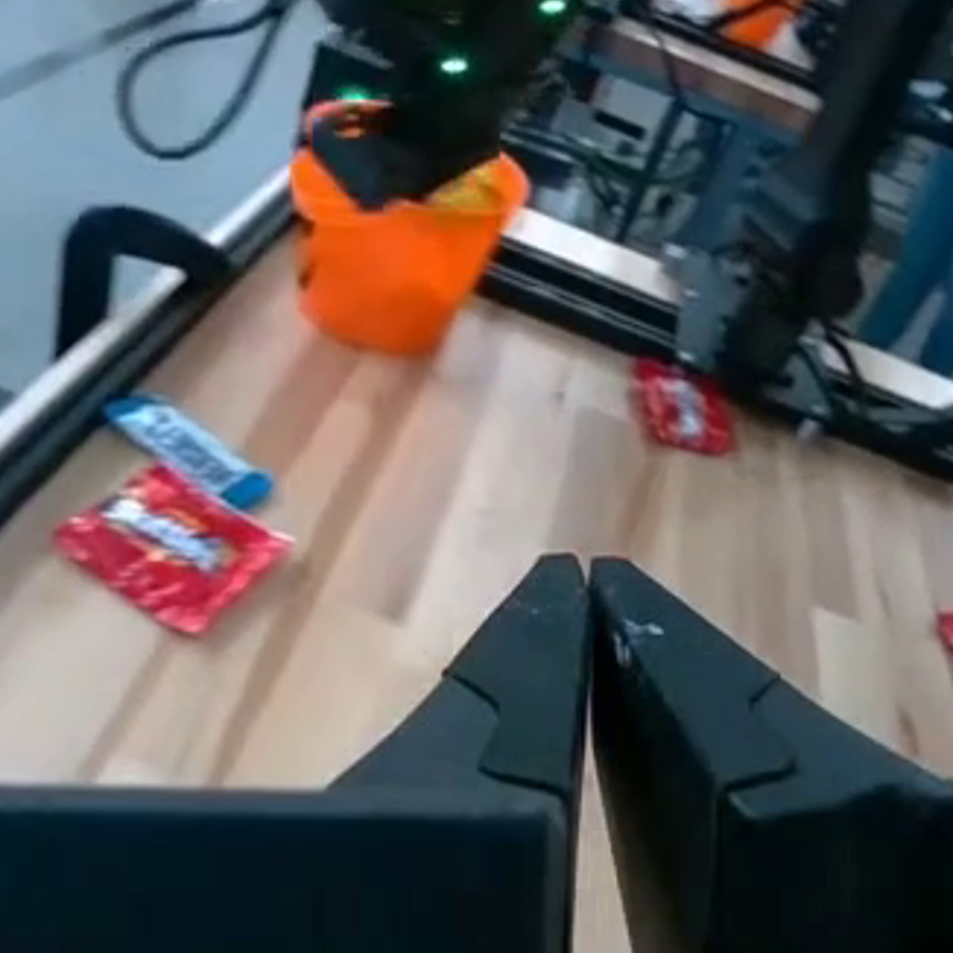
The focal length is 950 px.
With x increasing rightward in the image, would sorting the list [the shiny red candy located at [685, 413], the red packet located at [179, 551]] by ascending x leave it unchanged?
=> No.
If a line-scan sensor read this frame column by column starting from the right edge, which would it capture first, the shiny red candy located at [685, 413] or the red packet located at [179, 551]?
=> The shiny red candy.
